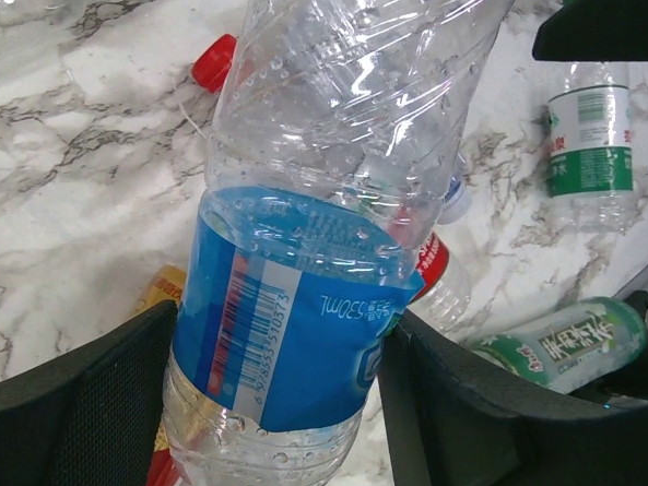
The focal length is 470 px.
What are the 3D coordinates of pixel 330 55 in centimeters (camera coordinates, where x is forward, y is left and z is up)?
(10.4, -0.1, 4.1)

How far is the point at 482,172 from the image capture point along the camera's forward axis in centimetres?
42.1

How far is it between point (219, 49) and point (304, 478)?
21.8 centimetres

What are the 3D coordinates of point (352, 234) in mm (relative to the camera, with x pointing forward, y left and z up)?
(102, -6, 2)

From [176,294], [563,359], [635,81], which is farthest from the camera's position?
[635,81]

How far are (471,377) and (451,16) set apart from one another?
73 millimetres

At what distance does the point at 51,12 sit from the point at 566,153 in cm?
41.3

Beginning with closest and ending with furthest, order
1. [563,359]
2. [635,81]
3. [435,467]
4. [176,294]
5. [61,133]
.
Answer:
[435,467], [176,294], [61,133], [563,359], [635,81]

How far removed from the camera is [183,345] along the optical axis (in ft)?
0.365

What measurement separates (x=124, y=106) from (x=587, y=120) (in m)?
0.379

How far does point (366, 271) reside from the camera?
10.1 centimetres

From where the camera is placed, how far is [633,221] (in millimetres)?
545

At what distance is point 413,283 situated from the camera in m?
0.113

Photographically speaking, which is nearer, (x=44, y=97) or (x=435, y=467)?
(x=435, y=467)

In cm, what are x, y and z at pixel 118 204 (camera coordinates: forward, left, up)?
(26.3, 11.7, 2.2)

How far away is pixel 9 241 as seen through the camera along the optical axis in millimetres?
235

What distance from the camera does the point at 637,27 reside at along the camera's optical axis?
0.185 meters

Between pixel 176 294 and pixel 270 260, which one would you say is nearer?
pixel 270 260

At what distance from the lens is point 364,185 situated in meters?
0.107

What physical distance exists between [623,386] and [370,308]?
0.467m

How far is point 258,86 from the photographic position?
107 mm

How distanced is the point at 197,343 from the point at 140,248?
18.1 centimetres

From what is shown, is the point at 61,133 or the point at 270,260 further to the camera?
the point at 61,133
